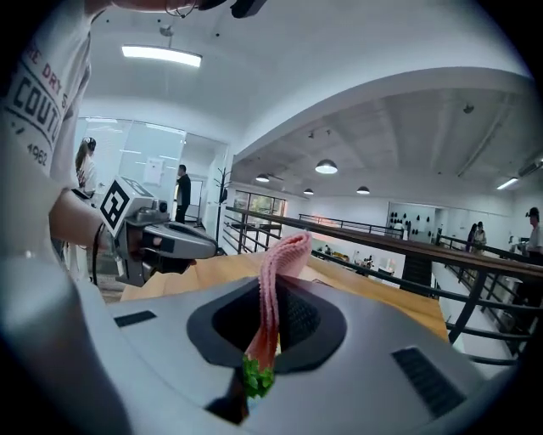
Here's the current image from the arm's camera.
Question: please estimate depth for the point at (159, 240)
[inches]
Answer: ~5 inches

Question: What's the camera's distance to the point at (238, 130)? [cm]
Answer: ~243 centimeters

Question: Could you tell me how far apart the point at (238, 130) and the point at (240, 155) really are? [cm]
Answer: ~57 centimeters

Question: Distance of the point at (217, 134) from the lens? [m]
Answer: ~2.23 meters

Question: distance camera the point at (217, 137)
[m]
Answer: ~2.23 meters

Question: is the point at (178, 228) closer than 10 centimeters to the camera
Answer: no

